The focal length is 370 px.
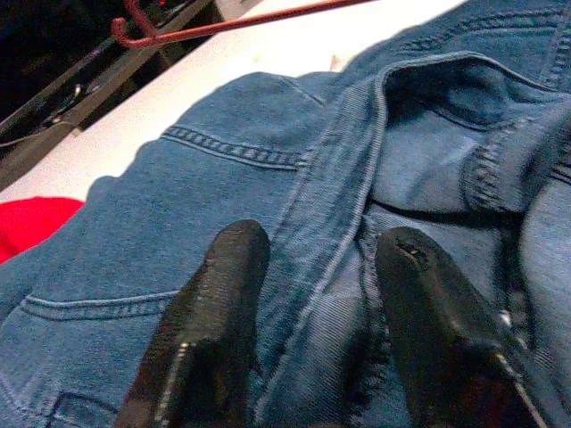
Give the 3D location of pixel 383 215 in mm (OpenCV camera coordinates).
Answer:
(36, 0, 137)

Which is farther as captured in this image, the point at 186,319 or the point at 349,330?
the point at 349,330

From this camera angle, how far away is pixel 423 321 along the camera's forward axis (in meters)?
0.069

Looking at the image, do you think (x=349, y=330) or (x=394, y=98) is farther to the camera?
(x=394, y=98)

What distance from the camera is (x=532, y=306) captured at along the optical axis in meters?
0.098

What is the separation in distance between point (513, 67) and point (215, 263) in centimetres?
18.2

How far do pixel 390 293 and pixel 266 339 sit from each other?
0.042m

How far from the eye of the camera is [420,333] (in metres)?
0.071

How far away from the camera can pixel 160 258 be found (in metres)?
0.156

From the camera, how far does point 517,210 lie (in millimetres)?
110

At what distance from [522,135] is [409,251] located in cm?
6.2

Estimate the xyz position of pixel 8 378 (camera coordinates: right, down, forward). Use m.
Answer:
(-0.125, 0.072, 0.160)

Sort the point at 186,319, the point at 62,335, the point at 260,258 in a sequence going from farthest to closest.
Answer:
the point at 62,335 > the point at 260,258 > the point at 186,319

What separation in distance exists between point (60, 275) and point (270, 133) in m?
0.127

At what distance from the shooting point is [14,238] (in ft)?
1.229

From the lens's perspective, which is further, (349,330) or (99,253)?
(99,253)

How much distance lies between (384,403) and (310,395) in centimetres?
2.0

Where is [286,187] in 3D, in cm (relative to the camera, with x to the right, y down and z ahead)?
(-0.1, -1.2, 15.9)

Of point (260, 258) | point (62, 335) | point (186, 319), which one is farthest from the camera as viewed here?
point (62, 335)

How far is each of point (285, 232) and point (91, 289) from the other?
93mm

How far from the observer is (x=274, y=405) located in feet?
0.335

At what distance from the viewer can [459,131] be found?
0.485 ft

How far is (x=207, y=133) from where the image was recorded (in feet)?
0.664
